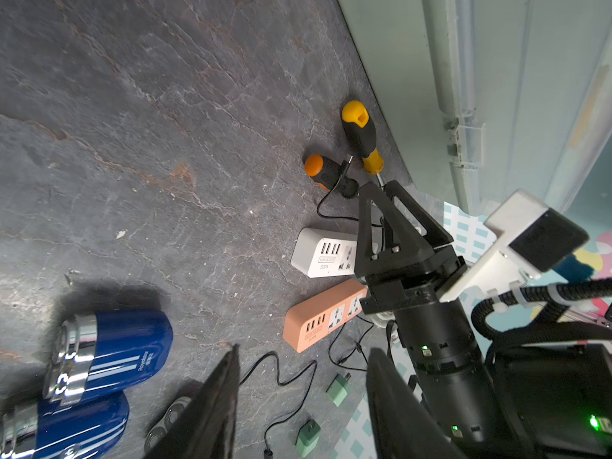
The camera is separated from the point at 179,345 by 0.244 m.
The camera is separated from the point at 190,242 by 0.217 m.
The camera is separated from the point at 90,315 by 0.168 m.
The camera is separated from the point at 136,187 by 0.175 m.
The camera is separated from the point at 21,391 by 0.169 m.
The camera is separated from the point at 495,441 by 0.190 m.
